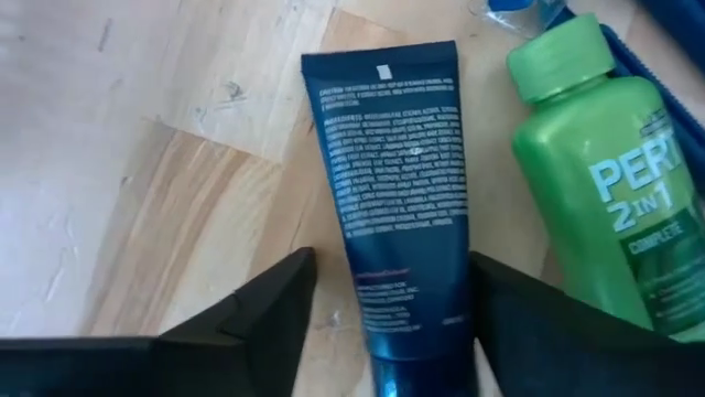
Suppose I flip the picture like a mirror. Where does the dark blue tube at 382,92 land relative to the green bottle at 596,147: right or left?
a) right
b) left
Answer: a
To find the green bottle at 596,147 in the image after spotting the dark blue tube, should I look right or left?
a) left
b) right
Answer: b
